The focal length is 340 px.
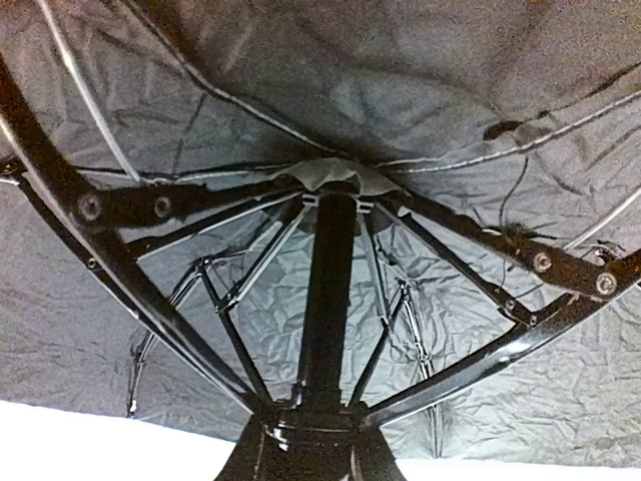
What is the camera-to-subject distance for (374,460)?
6.3cm

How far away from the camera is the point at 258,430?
74 millimetres

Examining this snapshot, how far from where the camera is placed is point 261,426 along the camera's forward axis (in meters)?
0.077

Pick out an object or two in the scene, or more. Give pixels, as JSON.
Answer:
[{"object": "runner", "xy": [309, 406]}]
